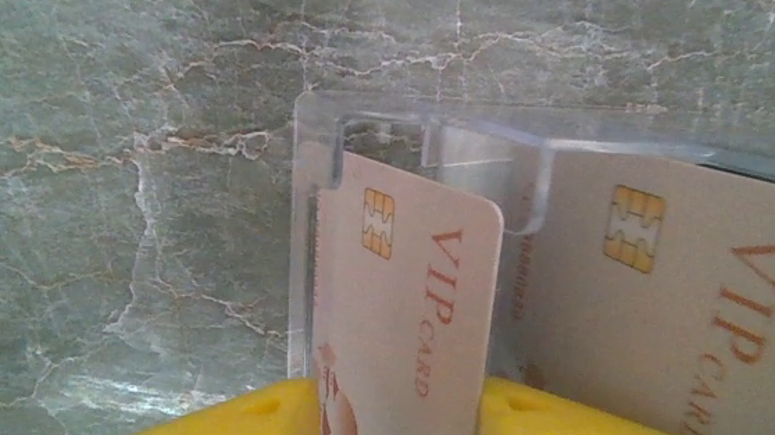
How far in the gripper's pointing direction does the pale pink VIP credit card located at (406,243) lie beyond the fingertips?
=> 6 millimeters
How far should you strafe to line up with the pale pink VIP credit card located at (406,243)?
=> right: 2 millimeters
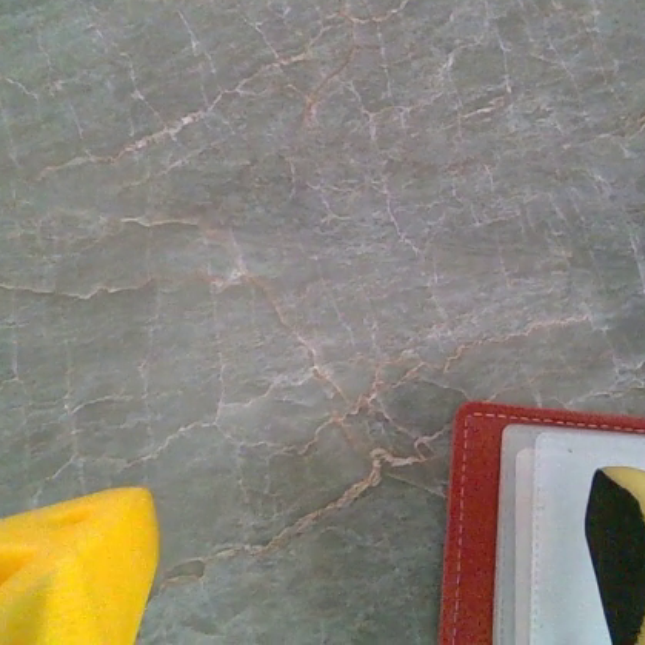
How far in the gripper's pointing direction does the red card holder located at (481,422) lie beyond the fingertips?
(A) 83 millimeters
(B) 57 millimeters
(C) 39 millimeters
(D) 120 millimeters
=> B
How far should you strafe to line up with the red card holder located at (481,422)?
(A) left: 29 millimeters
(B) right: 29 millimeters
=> B
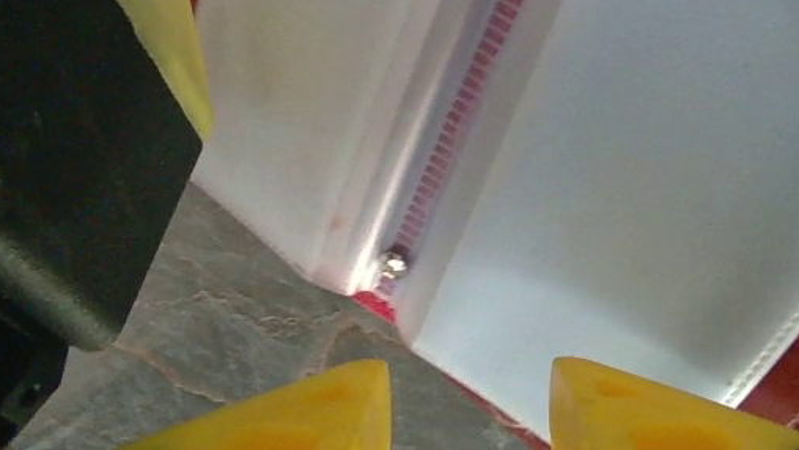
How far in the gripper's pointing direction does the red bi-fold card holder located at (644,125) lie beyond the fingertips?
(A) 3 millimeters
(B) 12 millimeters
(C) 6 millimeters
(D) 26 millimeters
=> D
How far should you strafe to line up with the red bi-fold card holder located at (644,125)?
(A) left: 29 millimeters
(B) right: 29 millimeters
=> B
